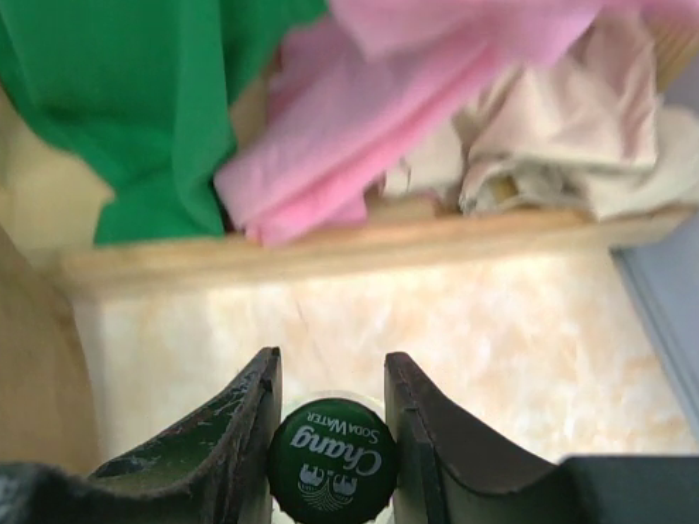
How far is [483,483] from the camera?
0.205 ft

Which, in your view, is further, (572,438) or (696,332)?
(696,332)

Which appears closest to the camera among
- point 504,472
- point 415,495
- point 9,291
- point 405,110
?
point 504,472

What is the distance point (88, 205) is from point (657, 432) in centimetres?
46.5

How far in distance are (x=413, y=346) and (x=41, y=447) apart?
0.25m

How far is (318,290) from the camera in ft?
1.38

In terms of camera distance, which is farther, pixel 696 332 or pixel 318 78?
pixel 696 332

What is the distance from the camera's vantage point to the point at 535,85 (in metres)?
0.42

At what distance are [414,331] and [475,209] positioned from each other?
108 millimetres

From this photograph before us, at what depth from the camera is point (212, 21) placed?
206 mm

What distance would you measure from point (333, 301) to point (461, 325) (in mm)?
100

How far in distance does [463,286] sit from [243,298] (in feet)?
0.57

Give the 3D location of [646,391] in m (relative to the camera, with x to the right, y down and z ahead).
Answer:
(0.233, 0.102, 0.426)

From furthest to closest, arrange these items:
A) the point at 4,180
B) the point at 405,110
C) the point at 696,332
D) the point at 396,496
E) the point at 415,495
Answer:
the point at 696,332 > the point at 4,180 > the point at 405,110 > the point at 396,496 > the point at 415,495

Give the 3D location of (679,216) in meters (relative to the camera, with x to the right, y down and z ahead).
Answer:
(0.265, -0.036, 0.441)

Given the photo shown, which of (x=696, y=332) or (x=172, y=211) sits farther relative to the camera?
(x=696, y=332)

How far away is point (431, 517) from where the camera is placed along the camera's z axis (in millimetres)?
76

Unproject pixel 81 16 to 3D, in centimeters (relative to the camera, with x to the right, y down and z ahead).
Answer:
(-14.5, -13.2, 30.2)

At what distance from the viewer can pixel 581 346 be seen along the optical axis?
435mm

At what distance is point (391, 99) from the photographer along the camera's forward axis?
0.24 metres

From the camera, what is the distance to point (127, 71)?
34.2cm

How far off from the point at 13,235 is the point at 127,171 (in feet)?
0.31

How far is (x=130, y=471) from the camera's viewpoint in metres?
0.07
